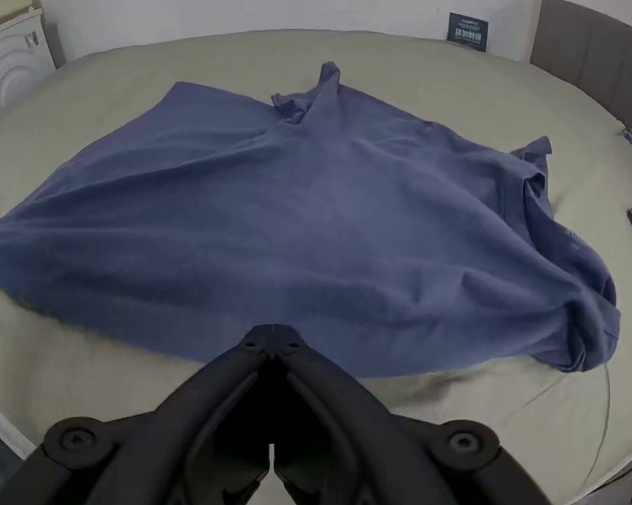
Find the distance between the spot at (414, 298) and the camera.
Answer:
18.1 centimetres.
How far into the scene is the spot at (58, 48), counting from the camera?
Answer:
72.9 centimetres.
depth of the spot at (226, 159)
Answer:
21.5 centimetres.
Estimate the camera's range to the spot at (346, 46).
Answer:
56.4 centimetres.
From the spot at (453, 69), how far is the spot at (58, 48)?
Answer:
175.2 centimetres.
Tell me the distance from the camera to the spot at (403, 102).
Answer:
35.5 centimetres.
